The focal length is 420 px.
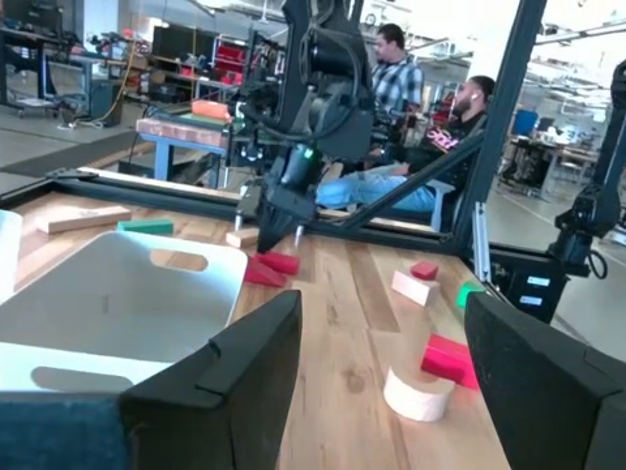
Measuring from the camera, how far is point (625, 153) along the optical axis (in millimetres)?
689

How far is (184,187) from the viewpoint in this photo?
86.5 cm

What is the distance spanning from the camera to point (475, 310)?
0.098 meters

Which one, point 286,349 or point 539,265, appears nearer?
point 286,349

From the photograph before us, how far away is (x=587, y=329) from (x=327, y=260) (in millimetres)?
2280

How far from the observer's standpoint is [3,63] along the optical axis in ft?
14.772

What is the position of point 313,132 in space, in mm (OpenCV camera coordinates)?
(2, -119, 496)

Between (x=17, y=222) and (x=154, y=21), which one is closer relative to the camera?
(x=17, y=222)

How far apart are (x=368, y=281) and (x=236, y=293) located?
24.9 cm

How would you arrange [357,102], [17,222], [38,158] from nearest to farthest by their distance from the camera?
[17,222] < [357,102] < [38,158]

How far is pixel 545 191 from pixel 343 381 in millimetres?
4221

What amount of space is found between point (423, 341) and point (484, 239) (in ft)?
1.105

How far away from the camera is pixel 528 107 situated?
4067 millimetres

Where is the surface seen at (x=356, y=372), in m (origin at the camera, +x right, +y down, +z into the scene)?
(0.044, 0.135, 0.412)

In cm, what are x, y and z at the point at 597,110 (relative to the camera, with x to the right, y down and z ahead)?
(274.7, -120.5, 381.7)

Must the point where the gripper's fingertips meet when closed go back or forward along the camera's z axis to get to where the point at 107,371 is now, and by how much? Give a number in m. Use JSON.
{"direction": "forward", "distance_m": 0.151}

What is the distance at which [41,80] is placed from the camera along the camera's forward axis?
4.551m

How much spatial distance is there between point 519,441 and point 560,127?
15.517 feet

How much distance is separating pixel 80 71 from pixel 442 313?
503.3 centimetres

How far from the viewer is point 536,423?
73 millimetres

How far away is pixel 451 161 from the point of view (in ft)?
2.442

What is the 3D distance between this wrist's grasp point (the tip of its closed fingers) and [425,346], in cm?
35.1

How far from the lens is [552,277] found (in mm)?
809

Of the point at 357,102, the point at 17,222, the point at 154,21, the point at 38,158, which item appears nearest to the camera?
the point at 17,222

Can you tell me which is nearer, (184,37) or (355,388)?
(355,388)

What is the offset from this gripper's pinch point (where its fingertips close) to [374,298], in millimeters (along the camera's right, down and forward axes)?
(65, 66, 465)

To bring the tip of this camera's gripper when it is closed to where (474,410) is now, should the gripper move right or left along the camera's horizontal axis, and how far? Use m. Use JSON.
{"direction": "right", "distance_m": 0.132}
